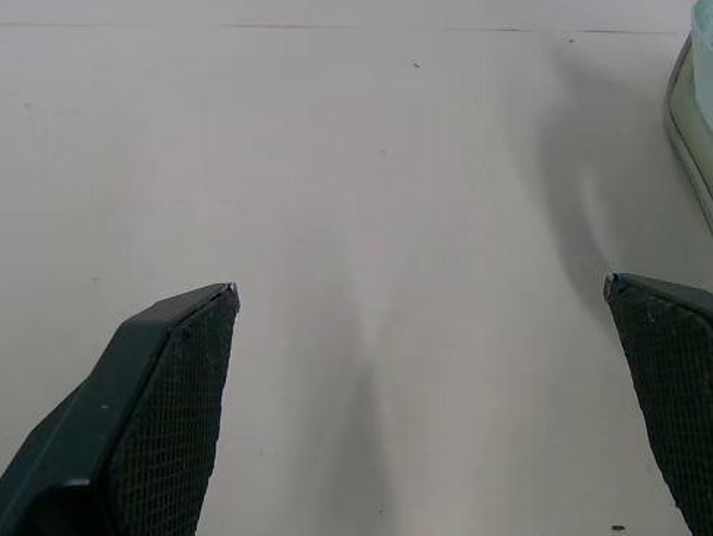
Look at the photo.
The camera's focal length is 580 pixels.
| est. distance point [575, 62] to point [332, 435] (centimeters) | 27.8 |
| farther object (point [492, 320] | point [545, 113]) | point [545, 113] |
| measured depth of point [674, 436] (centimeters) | 7.7 |
